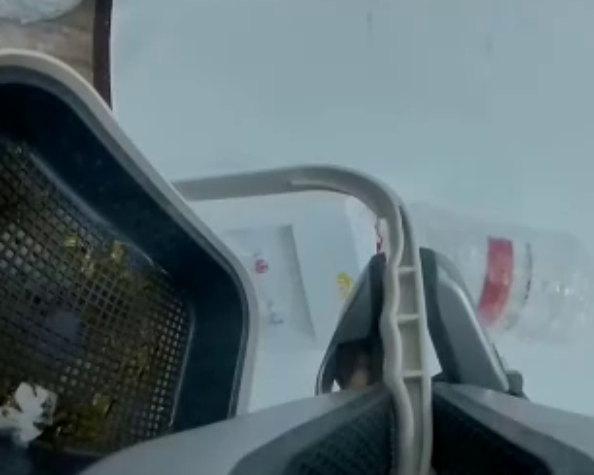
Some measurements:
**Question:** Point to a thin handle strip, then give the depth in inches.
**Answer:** (395, 318), 4.1 inches

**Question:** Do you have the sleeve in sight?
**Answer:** No.

